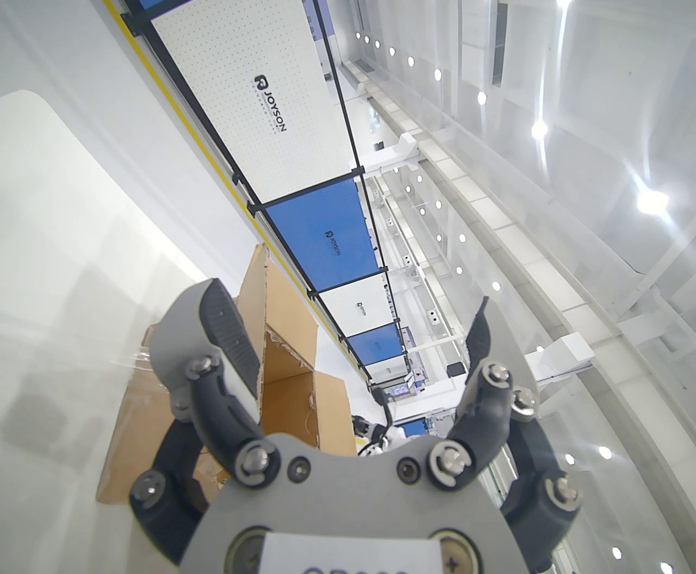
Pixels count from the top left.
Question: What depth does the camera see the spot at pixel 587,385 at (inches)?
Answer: Approximately 174.4 in.

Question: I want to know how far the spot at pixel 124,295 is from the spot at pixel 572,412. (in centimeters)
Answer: approx 693.3 cm

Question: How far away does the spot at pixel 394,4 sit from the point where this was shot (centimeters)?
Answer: Estimated at 605.2 cm.

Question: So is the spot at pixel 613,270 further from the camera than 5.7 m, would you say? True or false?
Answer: false

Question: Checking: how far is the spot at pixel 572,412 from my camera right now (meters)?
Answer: It's roughly 4.862 m from the lens.

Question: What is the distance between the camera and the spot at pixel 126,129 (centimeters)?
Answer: 127.3 cm or so.

